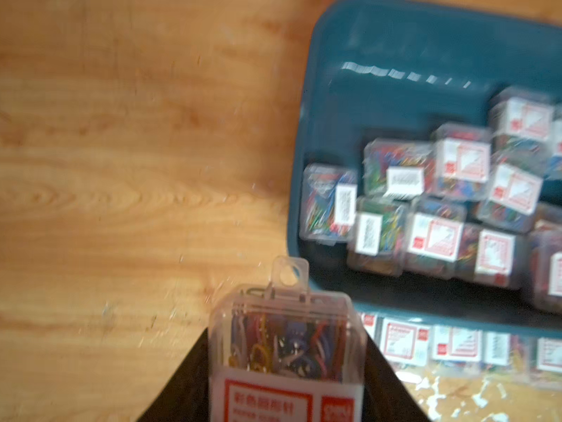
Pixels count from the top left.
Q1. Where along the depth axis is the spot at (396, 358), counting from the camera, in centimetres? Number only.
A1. 22.8

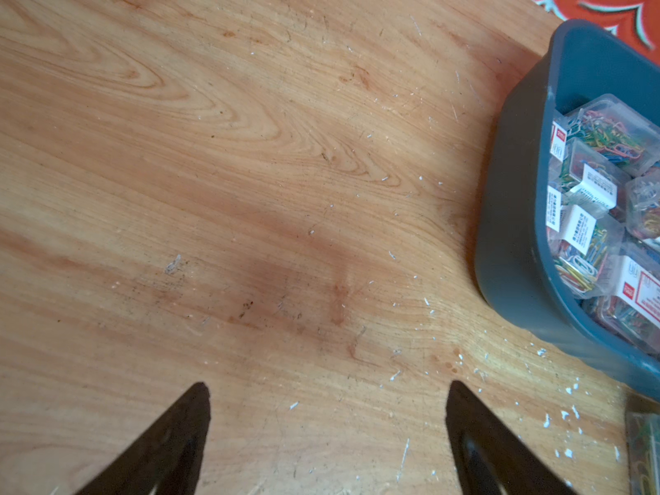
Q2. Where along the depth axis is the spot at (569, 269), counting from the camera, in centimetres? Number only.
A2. 21.3

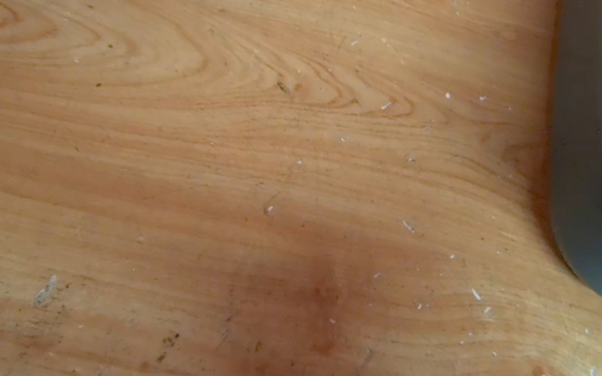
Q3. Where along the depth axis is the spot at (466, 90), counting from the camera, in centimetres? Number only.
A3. 22.5

